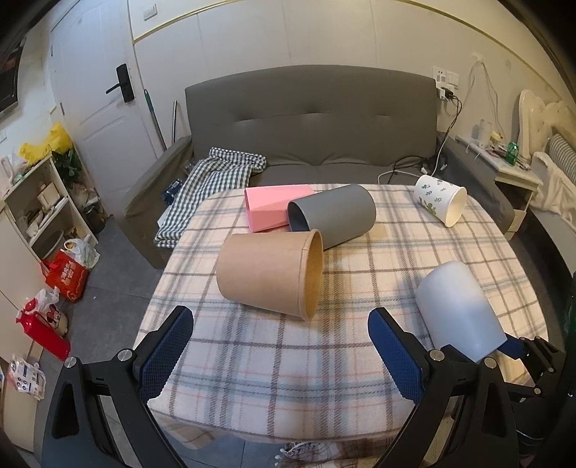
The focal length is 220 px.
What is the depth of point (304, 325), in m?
0.215
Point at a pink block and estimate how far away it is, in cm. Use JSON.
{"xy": [266, 203], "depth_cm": 28.4}
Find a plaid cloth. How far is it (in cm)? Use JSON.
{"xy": [201, 181], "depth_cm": 78.2}
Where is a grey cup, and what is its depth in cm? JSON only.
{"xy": [342, 213], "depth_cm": 25.0}
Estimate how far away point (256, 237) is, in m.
0.207
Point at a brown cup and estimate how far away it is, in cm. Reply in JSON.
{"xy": [265, 270], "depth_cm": 18.2}
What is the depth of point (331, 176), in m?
0.818
